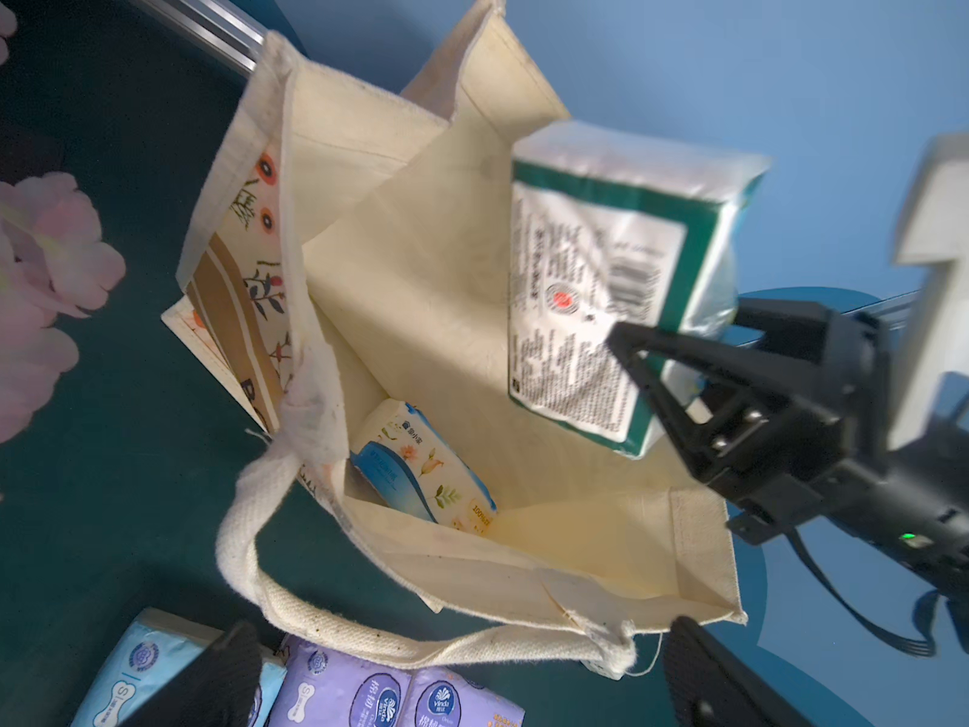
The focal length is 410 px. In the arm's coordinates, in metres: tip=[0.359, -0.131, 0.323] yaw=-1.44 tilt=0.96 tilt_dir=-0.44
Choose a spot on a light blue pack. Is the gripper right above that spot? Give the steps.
Light blue pack: pixel (161, 644)
Where the gripper would land: (235, 539)
Offset right in the picture: about -0.042 m
Offset up in the picture: about -0.052 m
Picture right, in the arm's axes = (cos(yaw), sin(yaw)) = (cos(-1.44), sin(-1.44)) = (0.130, -0.991)
Picture up, in the arm's axes = (-sin(yaw), cos(yaw)) = (0.991, 0.130)
Move = offset right * picture right + offset up * picture up = -0.042 * (0.130, -0.991) + (-0.052) * (0.991, 0.130) = (-0.057, 0.035) m
Goal = tip + move = (0.359, -0.131) + (-0.057, 0.035) = (0.302, -0.096) m
Length of the move = sqrt((-0.057)^2 + 0.035^2) = 0.067 m
Lined up (within 0.02 m)? 0.067 >= 0.02, so no
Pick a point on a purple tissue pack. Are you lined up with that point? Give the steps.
Purple tissue pack: pixel (335, 689)
Where the gripper would land: (235, 539)
Offset right in the picture: about 0.068 m
Offset up in the picture: about -0.097 m
Picture right, in the arm's axes = (cos(yaw), sin(yaw)) = (cos(-1.44), sin(-1.44)) = (0.130, -0.991)
Picture up, in the arm's axes = (-sin(yaw), cos(yaw)) = (0.991, 0.130)
Move = offset right * picture right + offset up * picture up = 0.068 * (0.130, -0.991) + (-0.097) * (0.991, 0.130) = (-0.087, -0.080) m
Goal = tip + move = (0.359, -0.131) + (-0.087, -0.080) = (0.272, -0.211) m
Length of the move = sqrt((-0.087)^2 + (-0.080)^2) = 0.118 m
Lined up (within 0.02 m)? 0.118 >= 0.02, so no
